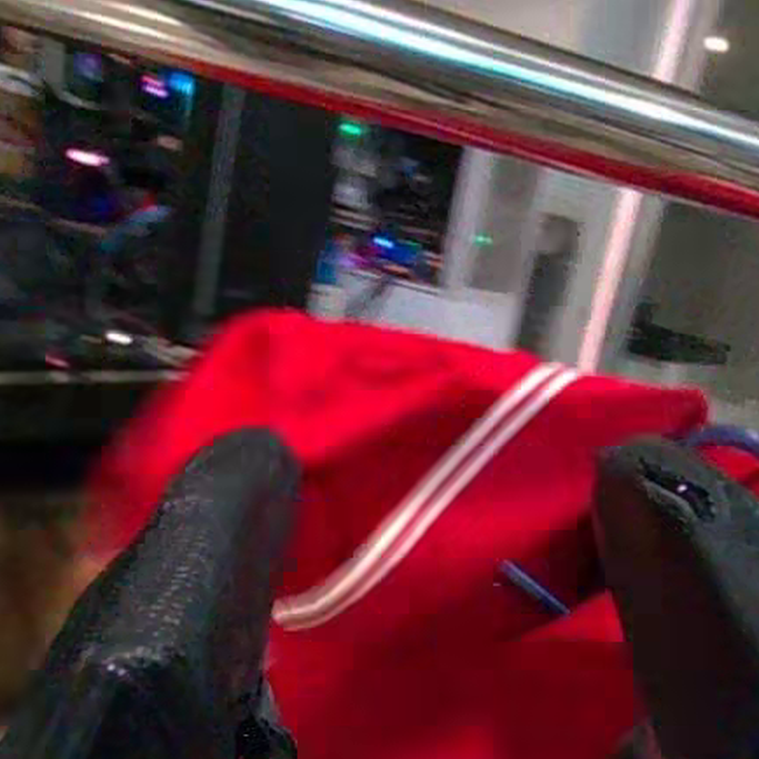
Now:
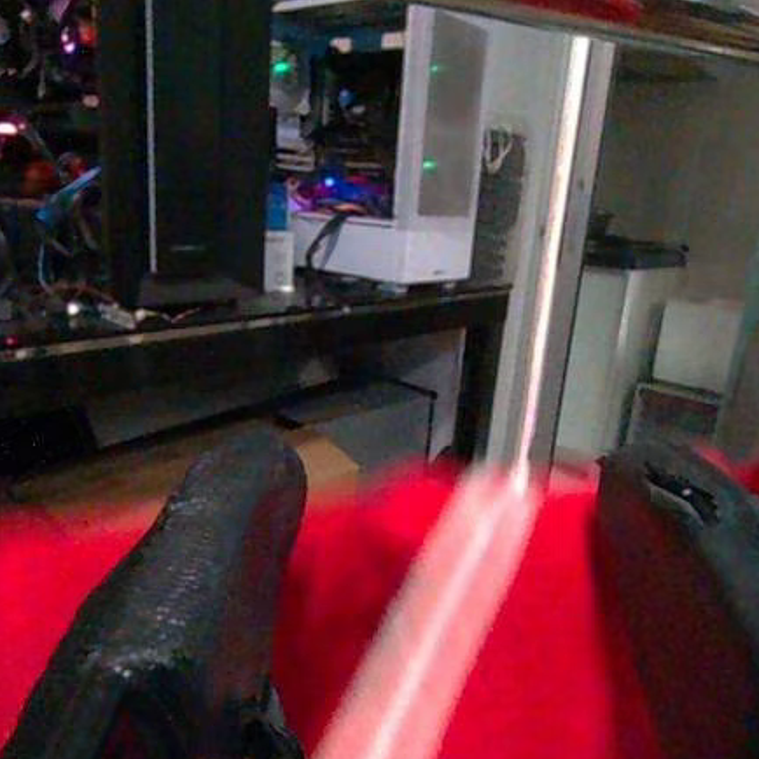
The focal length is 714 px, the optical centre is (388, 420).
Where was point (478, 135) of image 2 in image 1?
[531, 216]
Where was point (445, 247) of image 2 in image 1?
[490, 320]
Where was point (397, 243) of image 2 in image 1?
[444, 311]
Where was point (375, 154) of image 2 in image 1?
[431, 223]
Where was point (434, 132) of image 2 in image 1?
[488, 208]
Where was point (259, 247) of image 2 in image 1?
[307, 299]
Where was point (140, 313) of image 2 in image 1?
[183, 351]
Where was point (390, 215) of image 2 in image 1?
[440, 284]
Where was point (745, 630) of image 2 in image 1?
on the gripper
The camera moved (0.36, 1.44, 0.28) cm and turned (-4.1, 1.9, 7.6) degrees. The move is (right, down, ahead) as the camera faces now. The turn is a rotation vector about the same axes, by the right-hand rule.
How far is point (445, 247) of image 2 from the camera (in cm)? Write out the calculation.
Same point in image 1: (490, 320)
Lens distortion: small
Without the rotation = (490, 320) rotated by (4.1, -1.9, -7.6) degrees = (450, 257)
Shift in y = 257 - 247 = 10 px
Pixels from centre = 257 - 420 = -163 px
Depth = (focal length × move down - pixels from centre × move ahead) / shift = (714 × 1.44 - (-163) × 0.28) / 10 = (1028.16 - (-45.64)) / 10 = 1073.8 / 10 = 107.4 cm
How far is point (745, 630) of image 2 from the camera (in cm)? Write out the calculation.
Same point in image 1: it moves with the camera, so can't triangulate
Estimated depth ≈ 6.4 cm
